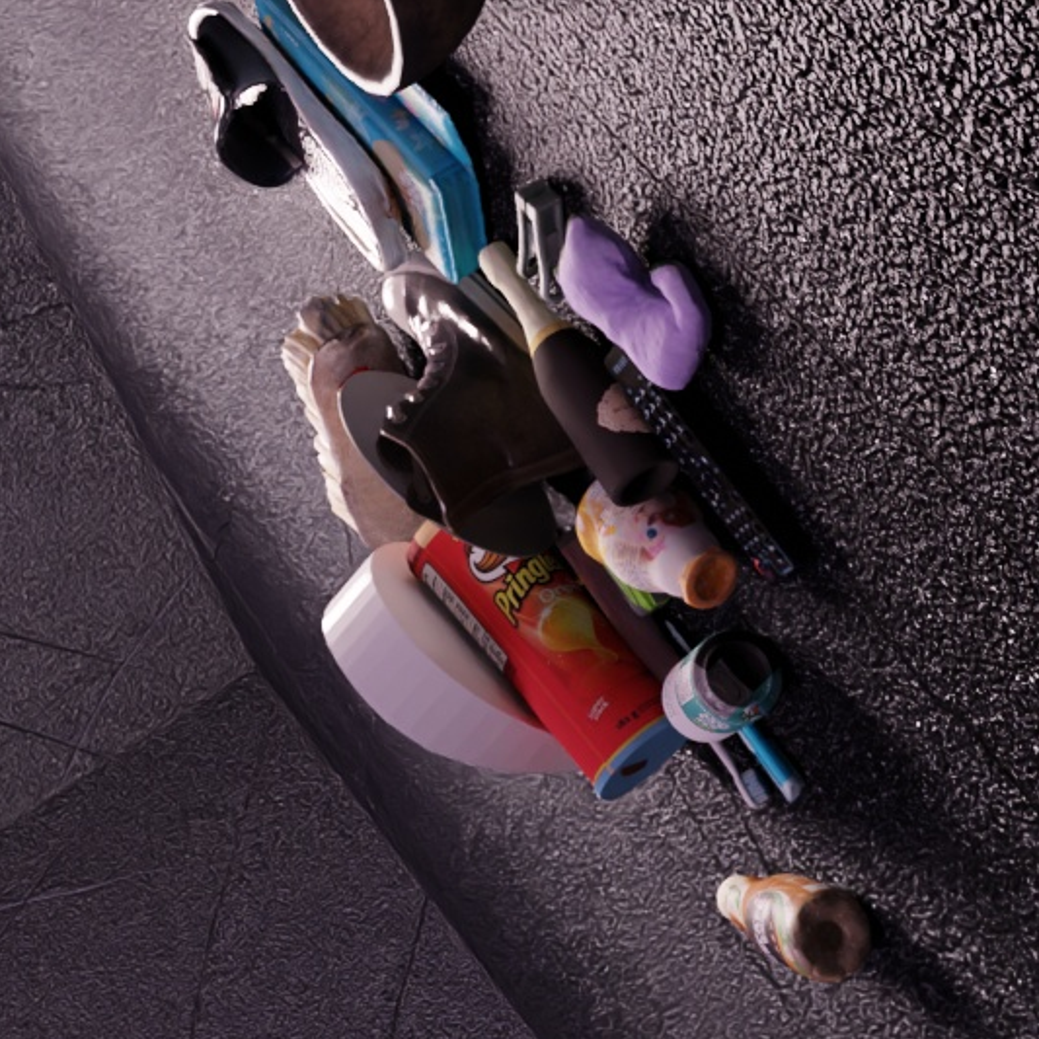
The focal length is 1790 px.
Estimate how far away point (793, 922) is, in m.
1.194
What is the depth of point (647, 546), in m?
0.991
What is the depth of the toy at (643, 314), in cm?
90.4
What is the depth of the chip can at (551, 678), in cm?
120.7
